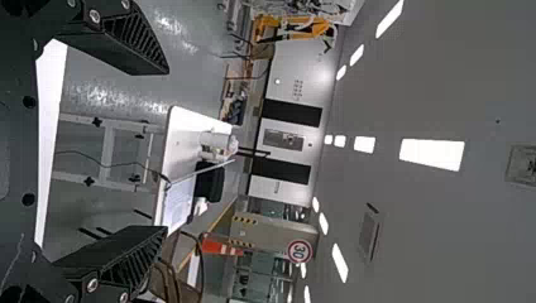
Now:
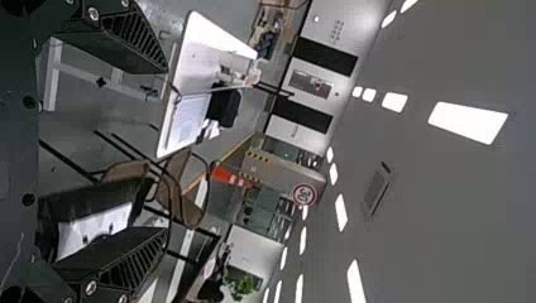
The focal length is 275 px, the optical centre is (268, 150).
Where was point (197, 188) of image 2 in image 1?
[188, 267]
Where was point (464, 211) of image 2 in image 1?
[456, 238]
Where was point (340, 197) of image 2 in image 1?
[336, 246]
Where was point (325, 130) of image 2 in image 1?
[306, 181]
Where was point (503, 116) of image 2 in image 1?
[461, 145]
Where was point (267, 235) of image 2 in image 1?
[268, 302]
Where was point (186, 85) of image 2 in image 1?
[173, 170]
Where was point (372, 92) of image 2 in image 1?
[342, 138]
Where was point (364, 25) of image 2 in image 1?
[322, 80]
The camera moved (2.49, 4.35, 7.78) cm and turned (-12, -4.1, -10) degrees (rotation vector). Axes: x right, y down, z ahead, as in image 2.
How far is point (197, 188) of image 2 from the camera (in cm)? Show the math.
Same point in image 1: (188, 267)
Lens distortion: small
Corrected for the turn = (188, 267) rotated by (12, 4.1, 10) degrees = (200, 190)
Disparity in x = 200 − 197 = 3 px, too small to triangulate
Estimated depth ≈ 477.6 cm
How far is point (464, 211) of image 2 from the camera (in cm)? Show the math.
Same point in image 1: (456, 238)
Lens distortion: small
Corrected for the turn = (456, 238) rotated by (12, 4.1, 10) degrees = (461, 213)
Disparity in x = 461 − 464 = -3 px, too small to triangulate
Estimated depth ≈ 227.5 cm
